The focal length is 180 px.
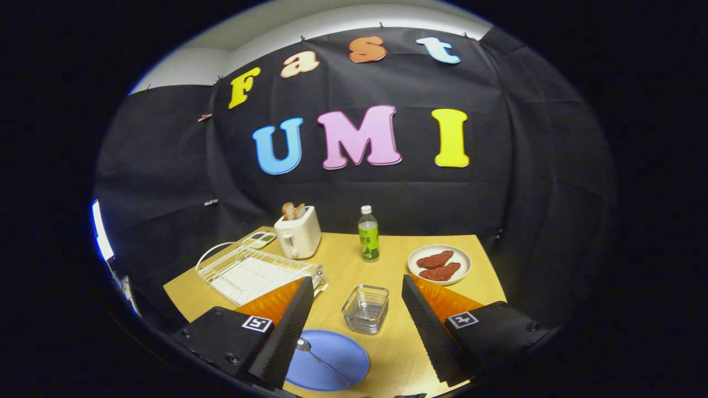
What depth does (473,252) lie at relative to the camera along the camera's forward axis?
51.0 cm

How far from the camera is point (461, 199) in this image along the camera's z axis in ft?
2.33

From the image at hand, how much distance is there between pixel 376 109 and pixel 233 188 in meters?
0.93

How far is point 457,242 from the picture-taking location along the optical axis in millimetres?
597

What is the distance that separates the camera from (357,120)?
2.204 ft

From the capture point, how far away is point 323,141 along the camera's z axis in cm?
72.7

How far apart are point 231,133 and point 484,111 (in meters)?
1.34

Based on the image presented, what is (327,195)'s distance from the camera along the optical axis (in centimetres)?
80.7

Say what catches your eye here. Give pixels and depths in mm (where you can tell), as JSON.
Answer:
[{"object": "blue plate", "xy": [332, 362]}, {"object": "wooden table", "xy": [398, 342]}, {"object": "toaster", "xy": [298, 235], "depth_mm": 576}, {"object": "rack", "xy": [254, 273], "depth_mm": 494}, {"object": "basket", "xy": [365, 308], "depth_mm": 355}, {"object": "white plate", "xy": [461, 257], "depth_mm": 480}]

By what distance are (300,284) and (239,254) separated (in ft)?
2.19

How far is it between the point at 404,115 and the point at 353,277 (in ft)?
2.34

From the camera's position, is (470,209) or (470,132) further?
(470,209)

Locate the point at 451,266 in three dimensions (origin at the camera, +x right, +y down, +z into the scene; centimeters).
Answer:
(26.5, 19.9, 44.8)

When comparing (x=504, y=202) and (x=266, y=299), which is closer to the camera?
(x=266, y=299)

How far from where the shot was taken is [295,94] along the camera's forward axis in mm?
668

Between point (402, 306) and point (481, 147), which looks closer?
point (402, 306)

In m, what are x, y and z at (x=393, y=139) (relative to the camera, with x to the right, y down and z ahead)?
(0.140, -0.310, 0.677)

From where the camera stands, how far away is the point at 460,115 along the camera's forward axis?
0.59 metres
